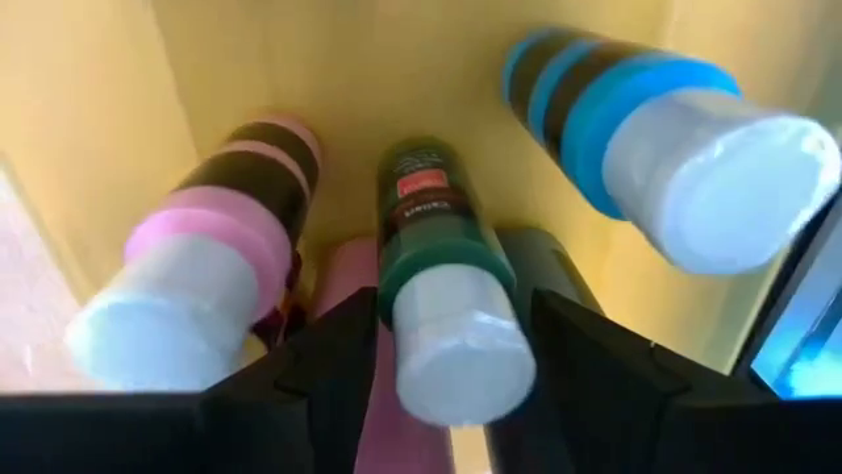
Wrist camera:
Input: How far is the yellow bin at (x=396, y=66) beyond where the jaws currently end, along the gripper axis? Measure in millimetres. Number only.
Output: 62
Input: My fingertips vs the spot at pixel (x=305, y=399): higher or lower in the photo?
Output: higher
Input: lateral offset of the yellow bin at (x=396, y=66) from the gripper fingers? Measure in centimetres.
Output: left by 1.8
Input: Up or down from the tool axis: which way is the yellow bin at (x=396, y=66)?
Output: up
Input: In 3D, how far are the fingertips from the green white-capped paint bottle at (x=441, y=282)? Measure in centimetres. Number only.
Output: 2.6
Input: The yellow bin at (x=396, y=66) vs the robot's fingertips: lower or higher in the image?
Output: higher
